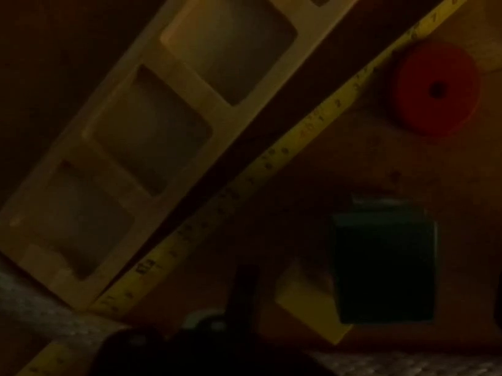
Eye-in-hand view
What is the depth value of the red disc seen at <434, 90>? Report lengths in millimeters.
186 millimeters
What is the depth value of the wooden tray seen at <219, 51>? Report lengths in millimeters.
186 millimeters
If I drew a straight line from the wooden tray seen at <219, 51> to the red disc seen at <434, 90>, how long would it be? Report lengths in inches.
3.6 inches
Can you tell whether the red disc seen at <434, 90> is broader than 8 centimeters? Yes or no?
No
